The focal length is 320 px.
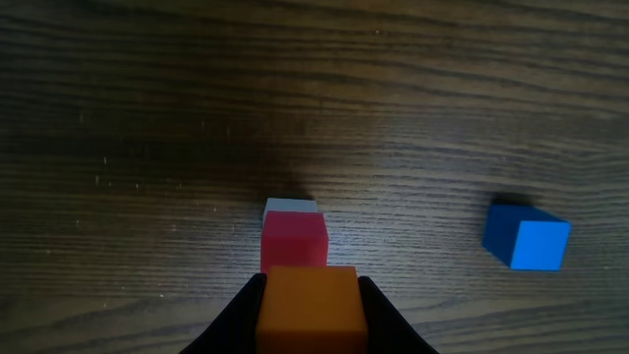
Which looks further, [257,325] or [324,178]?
[324,178]

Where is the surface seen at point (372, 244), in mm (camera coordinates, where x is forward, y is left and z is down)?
(179, -37, 37)

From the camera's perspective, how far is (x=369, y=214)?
0.175 m

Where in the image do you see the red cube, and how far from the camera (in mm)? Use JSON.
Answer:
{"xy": [294, 239], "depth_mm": 121}

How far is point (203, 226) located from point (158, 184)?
0.032 m

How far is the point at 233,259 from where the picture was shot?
177 millimetres

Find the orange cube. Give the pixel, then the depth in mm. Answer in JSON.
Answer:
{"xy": [310, 314], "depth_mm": 77}

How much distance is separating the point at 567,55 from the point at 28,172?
0.925 feet

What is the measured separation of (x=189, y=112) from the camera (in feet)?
0.520

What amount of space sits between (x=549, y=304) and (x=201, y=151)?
0.734ft

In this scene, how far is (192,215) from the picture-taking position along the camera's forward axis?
17.0cm

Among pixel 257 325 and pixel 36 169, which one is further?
pixel 36 169

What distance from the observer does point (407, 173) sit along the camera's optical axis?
0.560ft

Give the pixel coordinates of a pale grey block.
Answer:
[291, 206]

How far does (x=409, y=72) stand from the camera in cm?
15.9

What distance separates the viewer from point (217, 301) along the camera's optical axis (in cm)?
18.2

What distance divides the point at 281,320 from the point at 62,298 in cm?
17.0

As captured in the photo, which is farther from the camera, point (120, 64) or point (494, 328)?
point (494, 328)

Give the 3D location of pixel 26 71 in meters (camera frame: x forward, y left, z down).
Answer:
(0.151, 0.134, -0.051)

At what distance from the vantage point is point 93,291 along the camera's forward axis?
17.7cm
